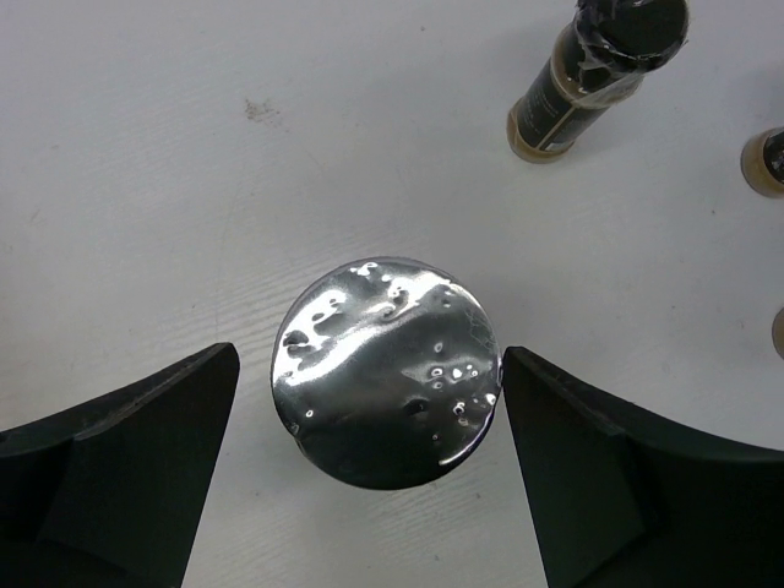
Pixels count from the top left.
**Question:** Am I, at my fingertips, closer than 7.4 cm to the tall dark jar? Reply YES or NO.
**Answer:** NO

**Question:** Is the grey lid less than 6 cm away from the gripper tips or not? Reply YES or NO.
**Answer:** YES

